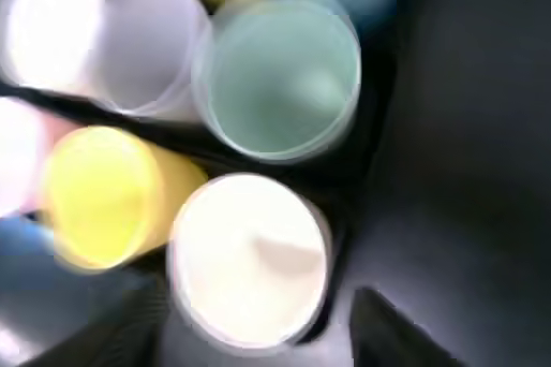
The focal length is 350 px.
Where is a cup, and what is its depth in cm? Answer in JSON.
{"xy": [120, 184], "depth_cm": 18.6}
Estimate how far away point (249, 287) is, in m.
0.167
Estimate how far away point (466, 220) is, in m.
0.210
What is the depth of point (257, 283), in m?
0.166
